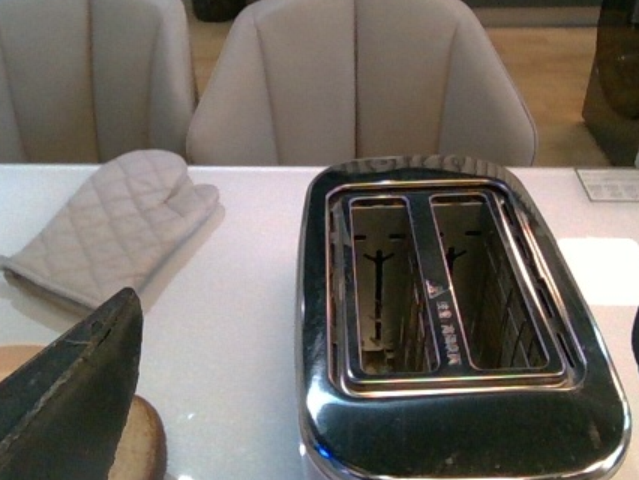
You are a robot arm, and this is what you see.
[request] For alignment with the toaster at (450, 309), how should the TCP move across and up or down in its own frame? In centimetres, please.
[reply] 5.1cm to the right and 14.7cm down
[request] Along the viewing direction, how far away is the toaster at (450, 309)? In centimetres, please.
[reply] approx. 31.5cm
